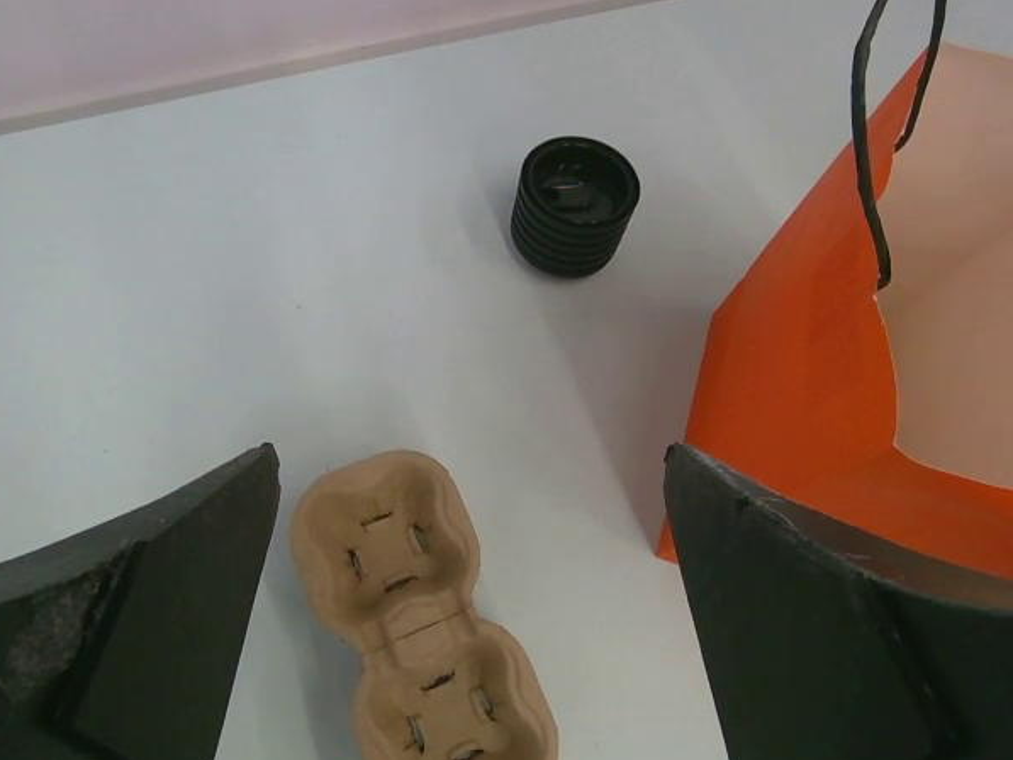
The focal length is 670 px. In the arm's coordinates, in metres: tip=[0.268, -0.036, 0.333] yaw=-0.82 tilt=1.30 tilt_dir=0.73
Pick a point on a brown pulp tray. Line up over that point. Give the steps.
Brown pulp tray: at (448, 706)
Going straight down, the gripper lands at: (454, 594)
Gap right in the image: about -0.003 m
Gap up in the image: about -0.060 m
Image right, in the arm's axes = (cos(yaw), sin(yaw)) = (cos(-0.82), sin(-0.82)) = (0.682, -0.731)
Image up, in the arm's axes = (-sin(yaw), cos(yaw)) = (0.731, 0.682)
Move = gap right * image right + gap up * image up = -0.003 * (0.682, -0.731) + (-0.060) * (0.731, 0.682) = (-0.046, -0.039) m
Target = tip + move = (0.268, -0.036) + (-0.046, -0.039) = (0.222, -0.075) m
Length of the move = sqrt((-0.046)^2 + (-0.039)^2) = 0.060 m
Already lined up (within 0.02 m)? 0.060 >= 0.02, so no
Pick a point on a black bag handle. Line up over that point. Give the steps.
Black bag handle: at (883, 241)
Going straight down, the gripper lands at: (454, 594)
Gap right in the image: about 0.166 m
Gap up in the image: about 0.110 m
Image right, in the arm's axes = (cos(yaw), sin(yaw)) = (cos(-0.82), sin(-0.82)) = (0.682, -0.731)
Image up, in the arm's axes = (-sin(yaw), cos(yaw)) = (0.731, 0.682)
Move = gap right * image right + gap up * image up = 0.166 * (0.682, -0.731) + 0.110 * (0.731, 0.682) = (0.194, -0.046) m
Target = tip + move = (0.268, -0.036) + (0.194, -0.046) = (0.462, -0.082) m
Length of the move = sqrt(0.194^2 + (-0.046)^2) = 0.199 m
Already lined up (within 0.02 m)? 0.199 >= 0.02, so no
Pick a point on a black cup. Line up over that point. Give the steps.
Black cup: at (577, 197)
Going straight down, the gripper lands at: (454, 594)
Gap right in the image: about 0.094 m
Gap up in the image: about 0.293 m
Image right, in the arm's axes = (cos(yaw), sin(yaw)) = (cos(-0.82), sin(-0.82)) = (0.682, -0.731)
Image up, in the arm's axes = (-sin(yaw), cos(yaw)) = (0.731, 0.682)
Move = gap right * image right + gap up * image up = 0.094 * (0.682, -0.731) + 0.293 * (0.731, 0.682) = (0.278, 0.131) m
Target = tip + move = (0.268, -0.036) + (0.278, 0.131) = (0.546, 0.095) m
Length of the move = sqrt(0.278^2 + 0.131^2) = 0.307 m
Already lined up (within 0.02 m)? 0.307 >= 0.02, so no
